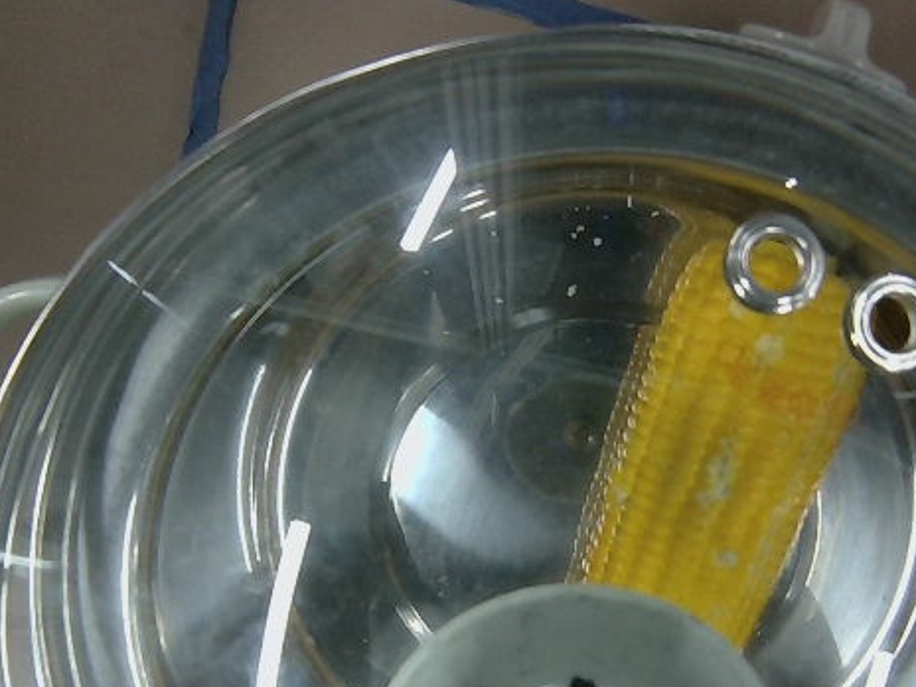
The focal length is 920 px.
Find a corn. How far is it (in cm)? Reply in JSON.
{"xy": [735, 403], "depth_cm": 21.8}
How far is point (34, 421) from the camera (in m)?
0.17
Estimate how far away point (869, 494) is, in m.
0.24
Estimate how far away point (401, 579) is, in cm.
26.9
